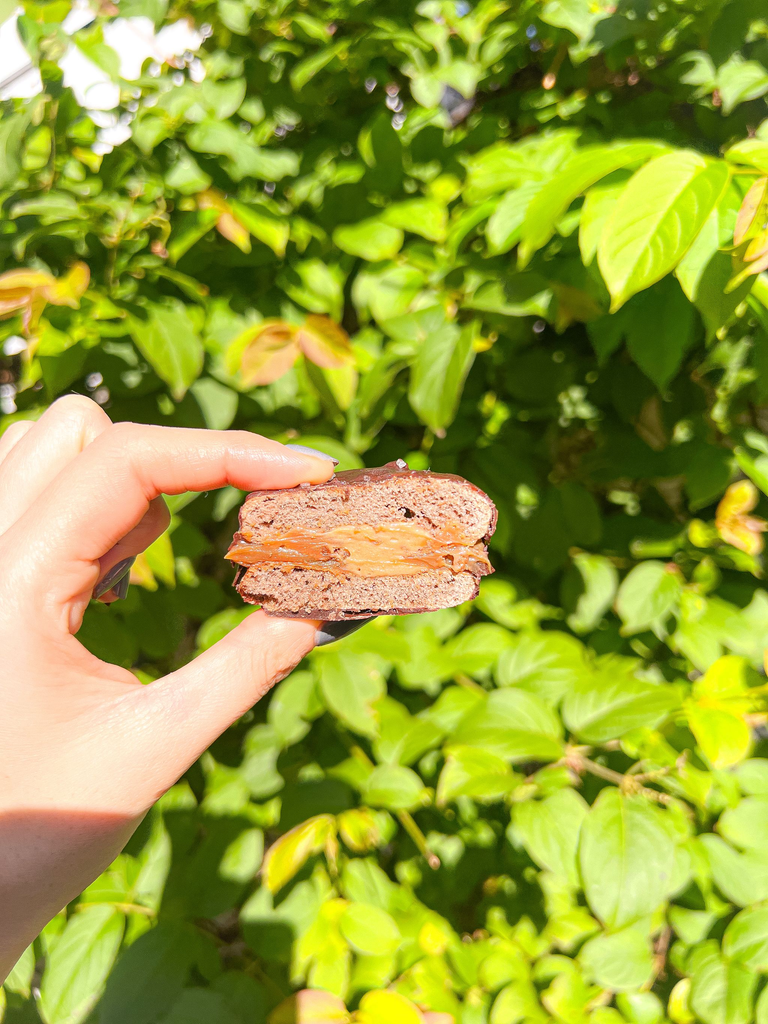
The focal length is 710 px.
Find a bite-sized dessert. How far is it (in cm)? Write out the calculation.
Position in the image: (363, 545)
Edge pixels: (228, 557), (492, 531)
Apparent size = √((492 - 228)² + (557 - 531)²) = 265 px
Real size ≈ 6.5 cm
Distance from the camera = focal length × real size / apparent size = 710 × 6.5 / 265 = 17.4 cm
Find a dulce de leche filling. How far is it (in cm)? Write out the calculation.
Position in the image: (362, 551)
Edge pixels: (230, 549), (484, 551)
Apparent size = √((484 - 230)² + (551 - 549)²) = 254 px
Real size ≈ 6.2 cm
Distance from the camera = focal length × real size / apparent size = 710 × 6.2 / 254 = 17.3 cm
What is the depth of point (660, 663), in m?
0.24
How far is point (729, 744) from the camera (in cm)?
17.0
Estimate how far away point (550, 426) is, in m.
0.23
